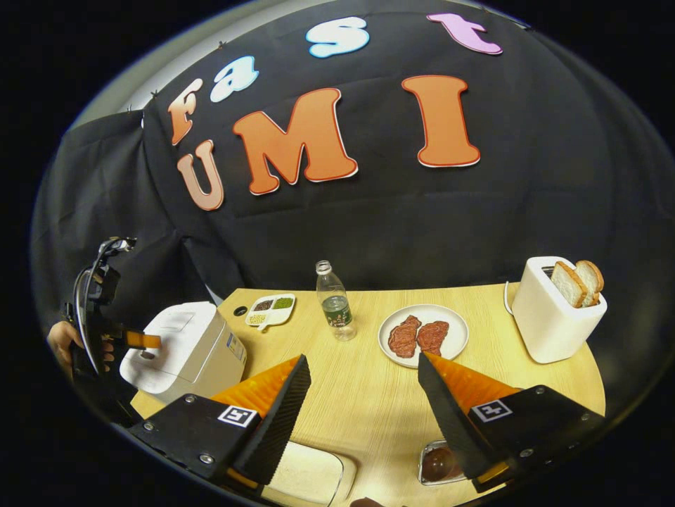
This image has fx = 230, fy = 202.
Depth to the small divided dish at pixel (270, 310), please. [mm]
Roughly 684mm.

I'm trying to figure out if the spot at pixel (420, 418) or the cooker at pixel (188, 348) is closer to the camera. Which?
Should be the spot at pixel (420, 418).

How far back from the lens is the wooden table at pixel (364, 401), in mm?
It's 321mm away.

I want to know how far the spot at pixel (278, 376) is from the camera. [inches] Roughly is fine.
The camera is 4in from the spot at pixel (278, 376).

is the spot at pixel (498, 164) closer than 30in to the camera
Yes

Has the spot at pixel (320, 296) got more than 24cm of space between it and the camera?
Yes

